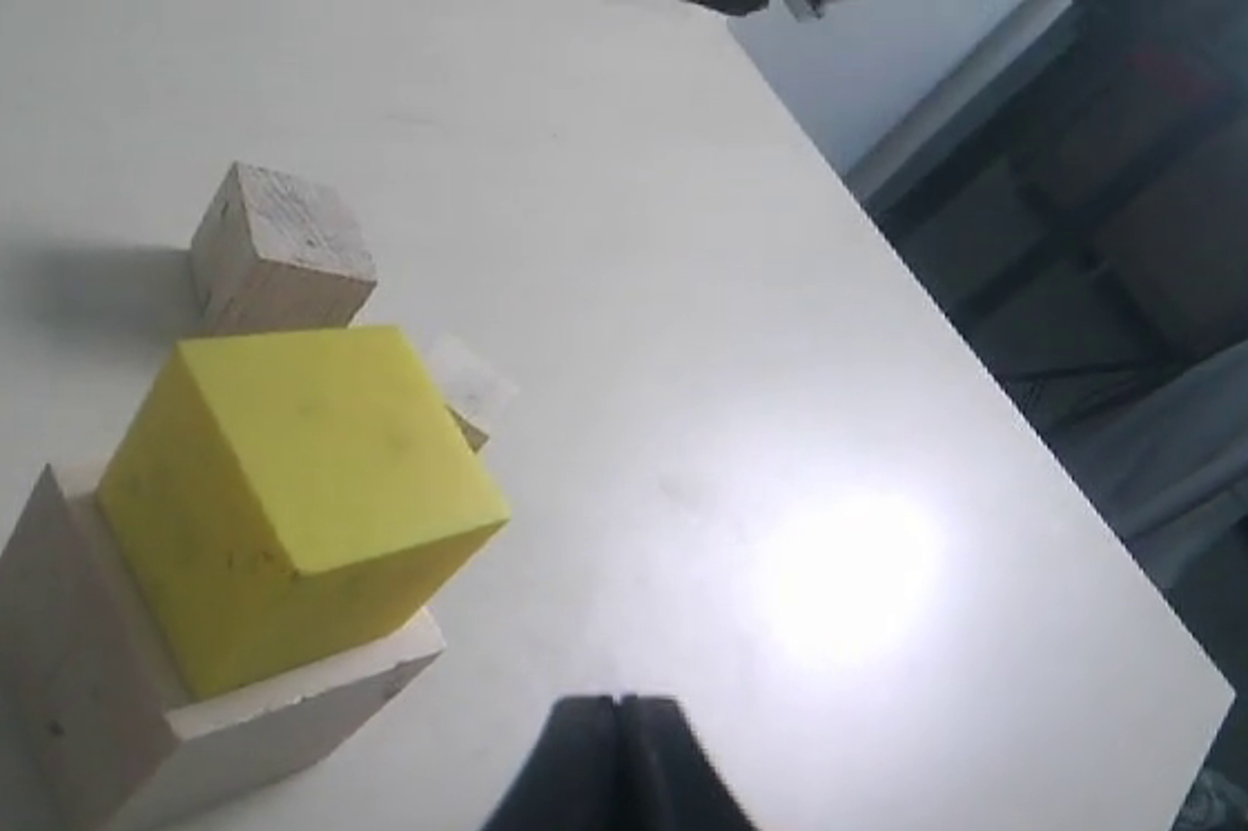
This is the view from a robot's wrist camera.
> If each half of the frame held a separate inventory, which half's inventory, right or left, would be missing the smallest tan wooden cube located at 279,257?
right
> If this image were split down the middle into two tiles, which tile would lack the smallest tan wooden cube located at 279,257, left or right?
right
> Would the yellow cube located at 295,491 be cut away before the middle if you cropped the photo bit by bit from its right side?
no
